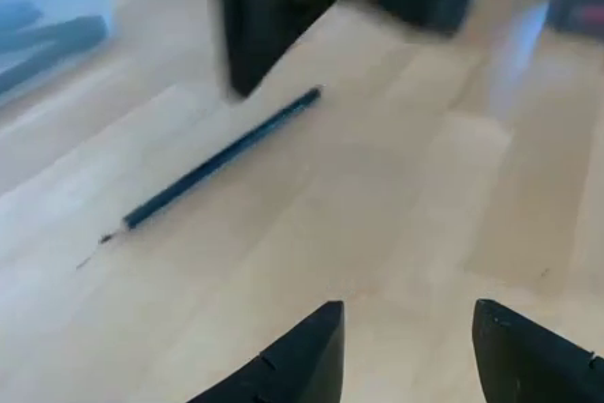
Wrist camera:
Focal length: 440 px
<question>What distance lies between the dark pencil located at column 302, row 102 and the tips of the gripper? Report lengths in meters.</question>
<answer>0.23 m</answer>
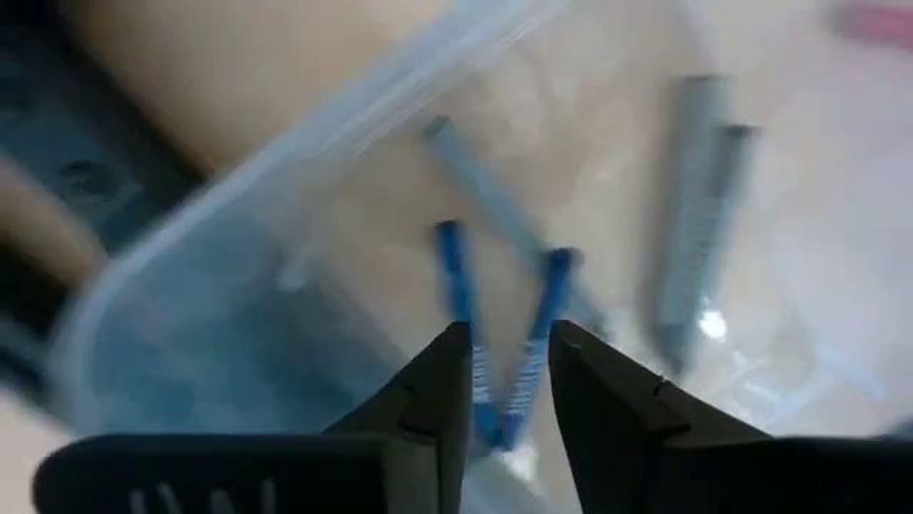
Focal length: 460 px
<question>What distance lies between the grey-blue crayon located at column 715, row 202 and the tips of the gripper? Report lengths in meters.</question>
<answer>0.09 m</answer>
